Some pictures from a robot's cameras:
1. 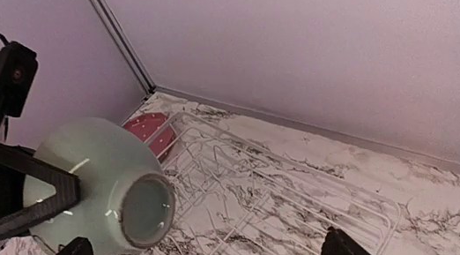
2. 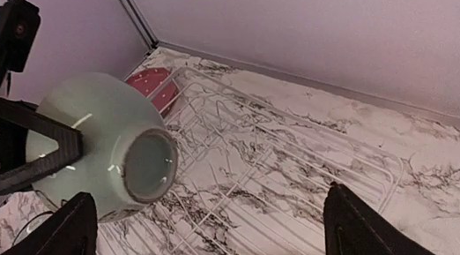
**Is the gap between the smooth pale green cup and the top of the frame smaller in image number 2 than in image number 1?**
yes

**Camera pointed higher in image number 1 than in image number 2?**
yes

